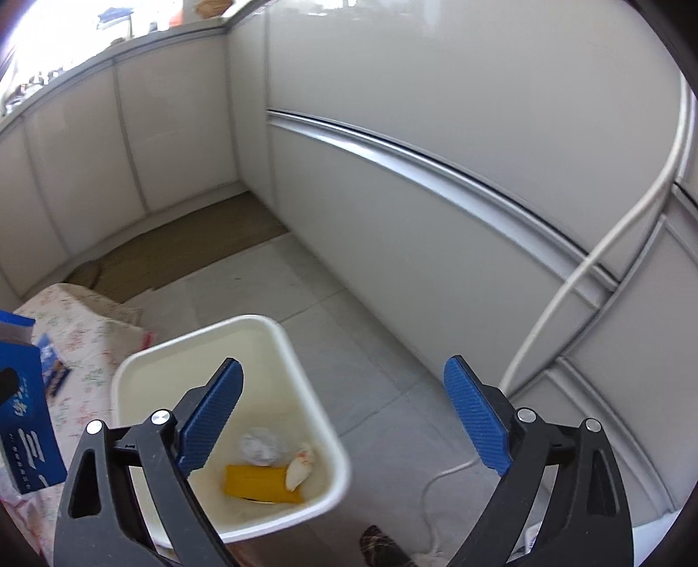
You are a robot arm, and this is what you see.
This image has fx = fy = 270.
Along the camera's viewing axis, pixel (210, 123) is 0.75 m out.
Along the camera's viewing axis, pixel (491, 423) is 0.07 m out.
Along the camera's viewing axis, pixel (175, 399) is 0.27 m out.
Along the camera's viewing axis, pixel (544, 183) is 0.17 m out.
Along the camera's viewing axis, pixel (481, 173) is 0.22 m out.
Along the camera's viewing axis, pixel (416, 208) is 0.32 m out.
